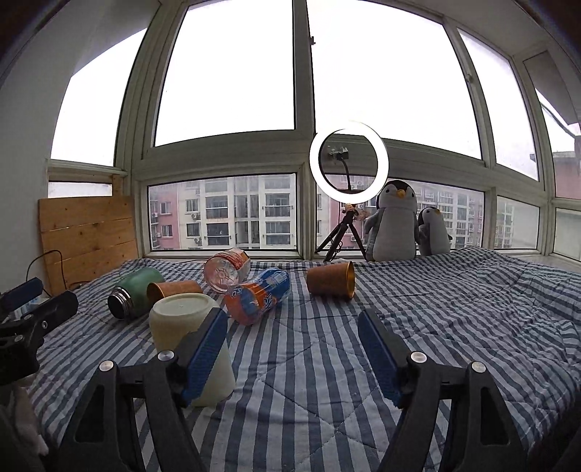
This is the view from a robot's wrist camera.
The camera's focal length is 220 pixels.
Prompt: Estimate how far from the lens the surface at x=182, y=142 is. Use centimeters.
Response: Around 71 cm

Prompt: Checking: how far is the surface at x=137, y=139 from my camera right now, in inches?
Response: Around 27 in

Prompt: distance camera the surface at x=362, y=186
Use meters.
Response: Around 0.73 m

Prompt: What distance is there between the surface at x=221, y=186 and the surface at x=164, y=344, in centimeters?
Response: Around 73 cm

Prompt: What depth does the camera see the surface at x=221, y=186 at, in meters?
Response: Around 0.79 m

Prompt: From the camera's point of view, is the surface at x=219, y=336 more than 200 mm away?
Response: No

